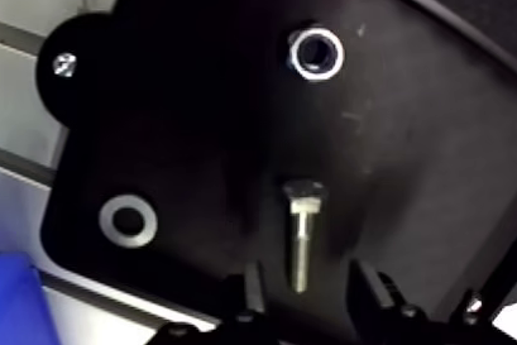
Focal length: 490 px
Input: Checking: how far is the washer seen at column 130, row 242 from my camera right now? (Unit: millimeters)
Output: 194
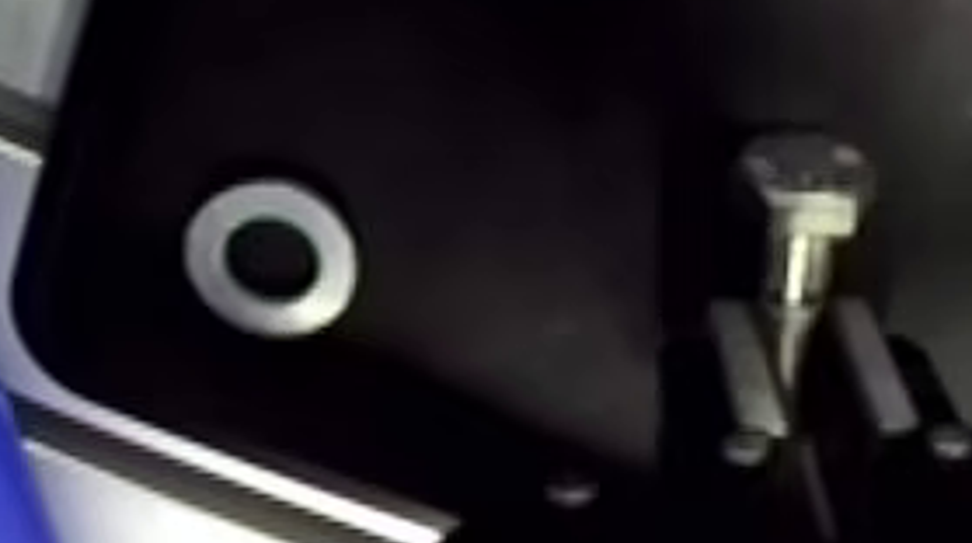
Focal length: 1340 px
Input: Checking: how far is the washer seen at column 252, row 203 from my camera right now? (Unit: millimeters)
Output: 172
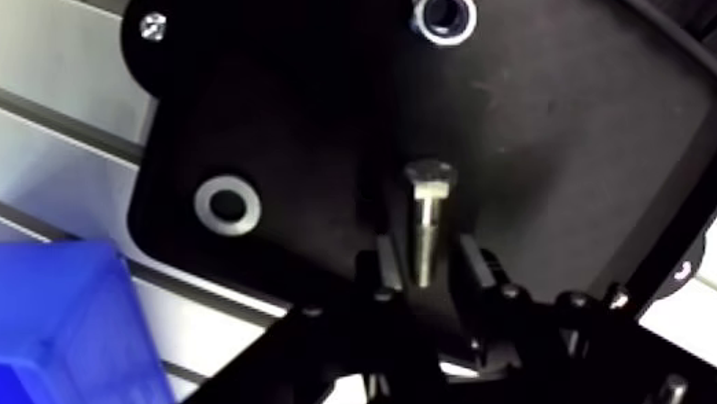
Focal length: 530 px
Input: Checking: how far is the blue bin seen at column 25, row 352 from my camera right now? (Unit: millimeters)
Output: 132
